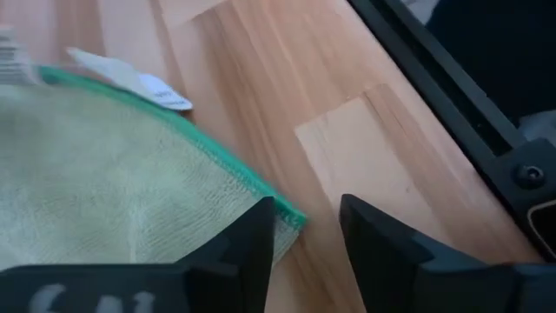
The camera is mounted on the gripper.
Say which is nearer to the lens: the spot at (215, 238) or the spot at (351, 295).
The spot at (215, 238).

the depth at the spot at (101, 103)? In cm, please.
14.8 centimeters.

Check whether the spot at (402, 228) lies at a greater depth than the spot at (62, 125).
No.

